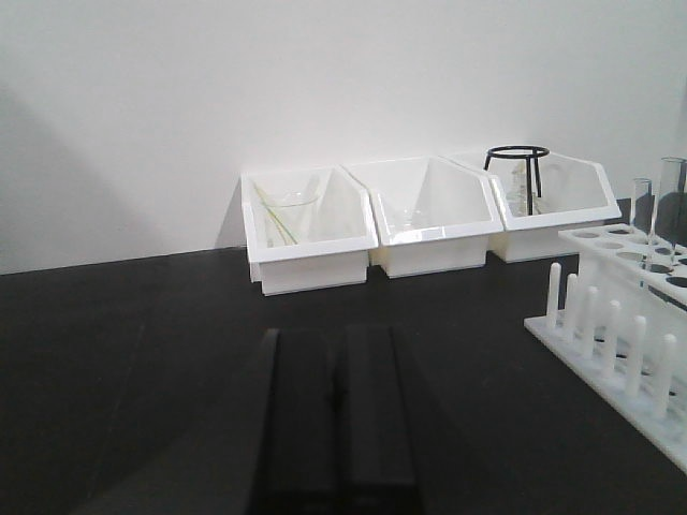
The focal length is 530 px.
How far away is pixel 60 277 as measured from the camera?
2.455 ft

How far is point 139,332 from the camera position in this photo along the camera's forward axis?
57.8cm

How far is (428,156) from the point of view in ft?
2.786

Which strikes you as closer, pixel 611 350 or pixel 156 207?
pixel 611 350

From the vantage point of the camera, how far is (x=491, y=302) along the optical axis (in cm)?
58.6

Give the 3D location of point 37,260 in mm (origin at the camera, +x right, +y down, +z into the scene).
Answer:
(-436, 36, 781)

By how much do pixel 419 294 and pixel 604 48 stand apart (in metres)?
0.549

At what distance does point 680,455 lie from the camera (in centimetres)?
34.5

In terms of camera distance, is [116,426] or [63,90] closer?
[116,426]

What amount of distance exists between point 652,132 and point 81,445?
95.5 centimetres

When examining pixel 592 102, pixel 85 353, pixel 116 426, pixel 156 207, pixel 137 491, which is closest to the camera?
pixel 137 491

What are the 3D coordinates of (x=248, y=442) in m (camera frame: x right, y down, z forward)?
(-0.012, 0.029, 0.074)

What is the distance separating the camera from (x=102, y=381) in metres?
0.490

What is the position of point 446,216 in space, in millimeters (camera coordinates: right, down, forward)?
(165, -28, 772)

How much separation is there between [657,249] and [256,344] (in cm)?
37.2

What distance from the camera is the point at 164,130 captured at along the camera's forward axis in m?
0.760

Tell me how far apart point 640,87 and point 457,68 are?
32.4 centimetres

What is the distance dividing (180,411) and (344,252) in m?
0.255

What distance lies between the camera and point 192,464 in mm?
70

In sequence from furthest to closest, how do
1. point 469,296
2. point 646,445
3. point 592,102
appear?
point 592,102 > point 469,296 > point 646,445

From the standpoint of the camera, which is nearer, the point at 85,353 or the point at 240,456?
the point at 240,456

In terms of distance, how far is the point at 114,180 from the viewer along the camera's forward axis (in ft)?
2.520

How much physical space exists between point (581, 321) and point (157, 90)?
606 millimetres
